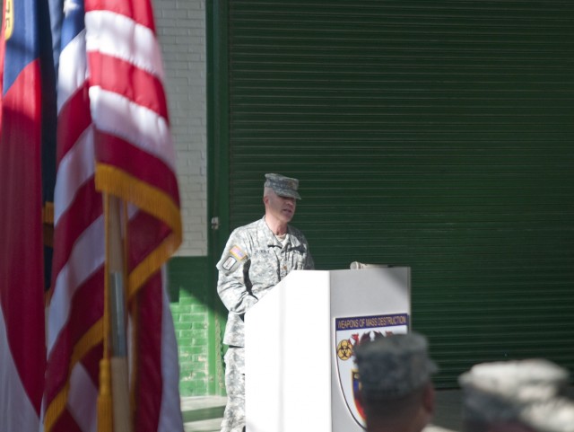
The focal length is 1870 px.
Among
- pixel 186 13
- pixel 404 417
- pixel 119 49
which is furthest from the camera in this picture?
pixel 186 13

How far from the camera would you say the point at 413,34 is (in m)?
19.2

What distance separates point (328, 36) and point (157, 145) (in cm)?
1216

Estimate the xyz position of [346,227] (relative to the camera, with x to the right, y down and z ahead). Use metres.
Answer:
(0.60, 0.12, 18.94)

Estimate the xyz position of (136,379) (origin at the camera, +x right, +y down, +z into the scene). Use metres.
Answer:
(-0.55, 0.60, 6.89)

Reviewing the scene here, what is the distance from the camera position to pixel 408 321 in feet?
35.3

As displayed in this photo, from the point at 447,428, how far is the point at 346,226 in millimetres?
3752

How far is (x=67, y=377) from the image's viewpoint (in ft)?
23.1

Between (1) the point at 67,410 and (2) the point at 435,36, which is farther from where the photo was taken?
(2) the point at 435,36

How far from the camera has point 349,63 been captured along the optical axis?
1900 centimetres

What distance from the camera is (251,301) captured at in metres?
12.7

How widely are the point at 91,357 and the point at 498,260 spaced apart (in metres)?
12.7

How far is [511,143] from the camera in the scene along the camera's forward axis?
1959 centimetres

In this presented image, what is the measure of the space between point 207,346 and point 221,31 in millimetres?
3091

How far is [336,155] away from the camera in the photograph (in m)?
18.9

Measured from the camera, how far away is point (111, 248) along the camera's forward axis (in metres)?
6.61

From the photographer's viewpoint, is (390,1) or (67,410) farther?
(390,1)

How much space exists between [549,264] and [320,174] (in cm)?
276

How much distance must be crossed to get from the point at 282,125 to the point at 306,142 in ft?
0.99

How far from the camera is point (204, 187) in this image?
1839 cm

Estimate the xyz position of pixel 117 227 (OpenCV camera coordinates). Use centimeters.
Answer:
(-60, 4, 660)

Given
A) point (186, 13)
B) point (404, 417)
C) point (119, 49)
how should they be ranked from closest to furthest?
point (404, 417) → point (119, 49) → point (186, 13)

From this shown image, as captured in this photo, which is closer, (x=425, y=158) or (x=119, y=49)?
(x=119, y=49)
